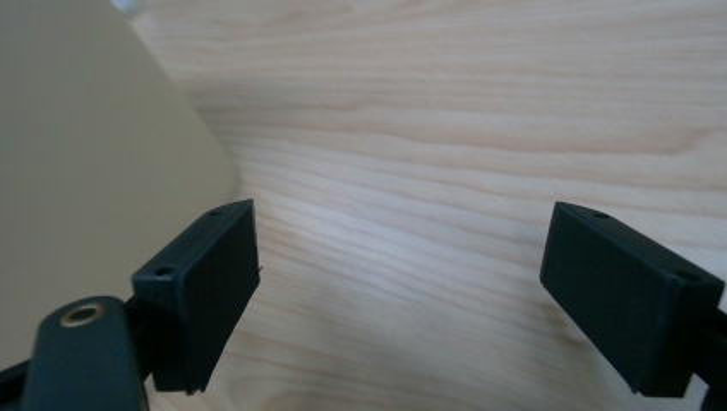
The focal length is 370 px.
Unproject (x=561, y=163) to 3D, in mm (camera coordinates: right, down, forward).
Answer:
(70, -15, 131)

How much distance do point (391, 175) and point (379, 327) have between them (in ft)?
0.201

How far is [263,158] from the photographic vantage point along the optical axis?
0.183 m

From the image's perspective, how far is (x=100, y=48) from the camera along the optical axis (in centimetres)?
9.8

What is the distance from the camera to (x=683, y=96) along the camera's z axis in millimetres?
131

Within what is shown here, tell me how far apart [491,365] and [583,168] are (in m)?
0.074

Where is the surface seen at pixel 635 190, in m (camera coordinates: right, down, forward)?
(0.086, -0.004, 0.117)

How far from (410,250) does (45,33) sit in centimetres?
11.4

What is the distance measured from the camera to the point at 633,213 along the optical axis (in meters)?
0.113

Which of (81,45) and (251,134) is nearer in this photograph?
(81,45)

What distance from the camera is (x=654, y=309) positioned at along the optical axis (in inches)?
2.42

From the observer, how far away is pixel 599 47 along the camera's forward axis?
0.519ft

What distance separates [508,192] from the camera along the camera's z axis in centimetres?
13.1

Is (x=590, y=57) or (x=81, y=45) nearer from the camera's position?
(x=81, y=45)

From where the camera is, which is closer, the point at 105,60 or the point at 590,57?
the point at 105,60

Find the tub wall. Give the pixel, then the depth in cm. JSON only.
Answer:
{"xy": [93, 172], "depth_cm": 9.6}

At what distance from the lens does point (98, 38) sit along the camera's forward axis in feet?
0.318

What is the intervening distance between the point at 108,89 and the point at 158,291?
0.226 feet
